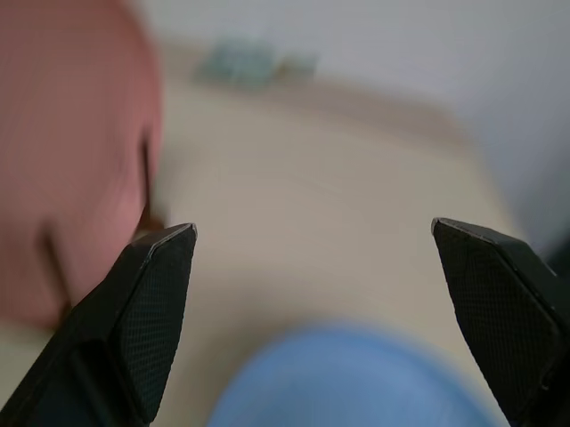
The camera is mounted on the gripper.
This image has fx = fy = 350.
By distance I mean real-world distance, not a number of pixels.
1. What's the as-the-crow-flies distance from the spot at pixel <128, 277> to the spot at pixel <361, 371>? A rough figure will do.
Approximately 0.20 metres.
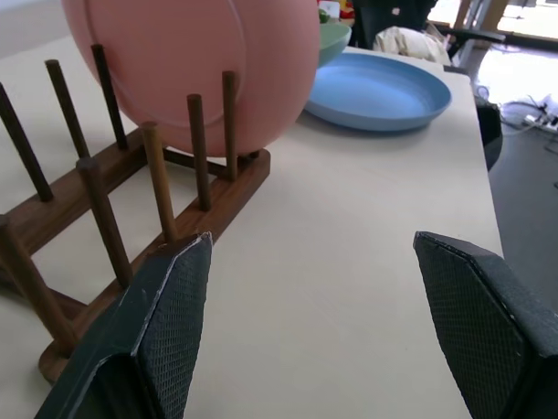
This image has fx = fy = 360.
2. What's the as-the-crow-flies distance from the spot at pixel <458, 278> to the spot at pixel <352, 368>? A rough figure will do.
Approximately 0.12 metres.
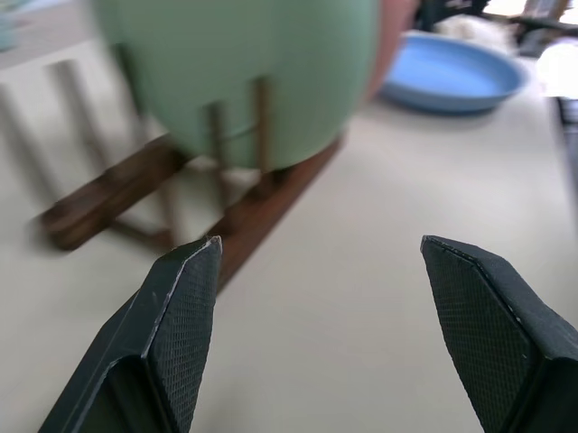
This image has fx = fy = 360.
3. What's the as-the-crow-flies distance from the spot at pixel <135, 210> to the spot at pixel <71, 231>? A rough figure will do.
Approximately 0.04 metres.
